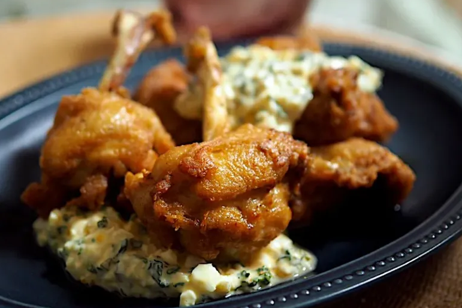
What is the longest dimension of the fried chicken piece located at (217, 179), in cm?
8.4cm

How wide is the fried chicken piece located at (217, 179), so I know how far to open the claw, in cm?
5.9cm

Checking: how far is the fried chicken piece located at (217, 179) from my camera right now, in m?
0.377m

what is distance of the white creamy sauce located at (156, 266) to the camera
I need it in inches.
15.1in

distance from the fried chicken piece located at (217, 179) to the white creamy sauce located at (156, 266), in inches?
1.6in

